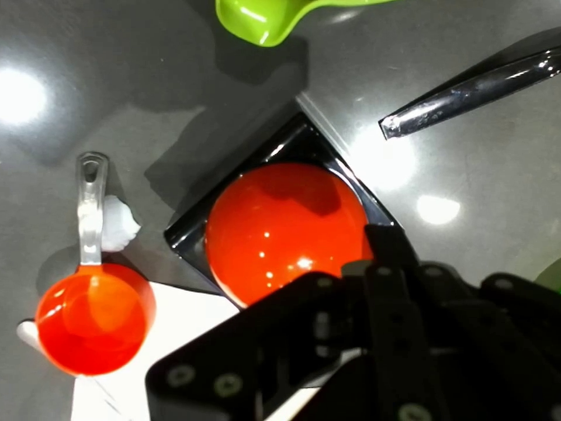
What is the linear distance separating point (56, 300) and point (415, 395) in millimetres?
308

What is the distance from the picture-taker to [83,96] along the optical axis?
0.291 metres

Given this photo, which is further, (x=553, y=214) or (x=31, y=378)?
(x=31, y=378)

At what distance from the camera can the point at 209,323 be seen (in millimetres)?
351

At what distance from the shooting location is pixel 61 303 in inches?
12.83

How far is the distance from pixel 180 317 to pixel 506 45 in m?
0.312

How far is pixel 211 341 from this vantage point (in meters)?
0.096

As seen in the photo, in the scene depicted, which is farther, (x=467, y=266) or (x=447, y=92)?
(x=467, y=266)

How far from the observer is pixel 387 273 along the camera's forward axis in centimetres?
12.4

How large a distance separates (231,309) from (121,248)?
0.312 ft

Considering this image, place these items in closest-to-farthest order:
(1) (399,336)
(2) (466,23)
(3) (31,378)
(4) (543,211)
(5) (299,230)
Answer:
1. (1) (399,336)
2. (5) (299,230)
3. (2) (466,23)
4. (4) (543,211)
5. (3) (31,378)

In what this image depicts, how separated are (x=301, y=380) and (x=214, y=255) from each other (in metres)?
0.120

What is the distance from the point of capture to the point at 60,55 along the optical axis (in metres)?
0.283

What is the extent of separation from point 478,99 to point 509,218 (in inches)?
4.04

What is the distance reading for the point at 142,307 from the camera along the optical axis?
0.304m

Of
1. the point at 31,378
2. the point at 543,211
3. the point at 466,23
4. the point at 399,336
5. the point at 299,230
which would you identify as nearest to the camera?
the point at 399,336

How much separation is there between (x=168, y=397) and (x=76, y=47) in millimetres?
265

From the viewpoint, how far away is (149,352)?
1.178 feet

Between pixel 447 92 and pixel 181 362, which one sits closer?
pixel 181 362

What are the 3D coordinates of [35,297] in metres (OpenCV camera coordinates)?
(-0.188, 0.067, 0.345)

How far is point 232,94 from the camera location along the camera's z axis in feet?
0.956

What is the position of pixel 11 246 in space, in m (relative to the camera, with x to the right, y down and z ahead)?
(-0.197, 0.026, 0.330)

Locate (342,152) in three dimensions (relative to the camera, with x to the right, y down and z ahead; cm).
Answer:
(4.5, -4.1, 30.6)
